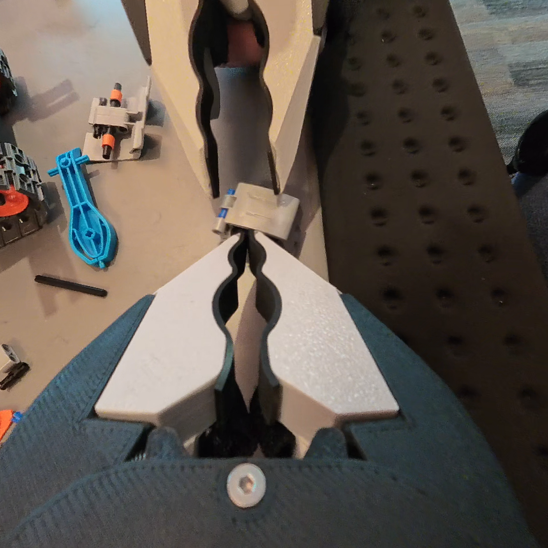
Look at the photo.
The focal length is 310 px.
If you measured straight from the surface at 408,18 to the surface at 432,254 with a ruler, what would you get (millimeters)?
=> about 166 mm
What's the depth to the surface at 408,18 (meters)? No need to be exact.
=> about 0.21 m
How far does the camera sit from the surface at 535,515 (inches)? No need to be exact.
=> about 5 in
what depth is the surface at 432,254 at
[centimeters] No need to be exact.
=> about 16 cm
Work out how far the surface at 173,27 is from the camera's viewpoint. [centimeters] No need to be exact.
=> about 13 cm
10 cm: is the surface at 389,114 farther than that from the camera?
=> yes
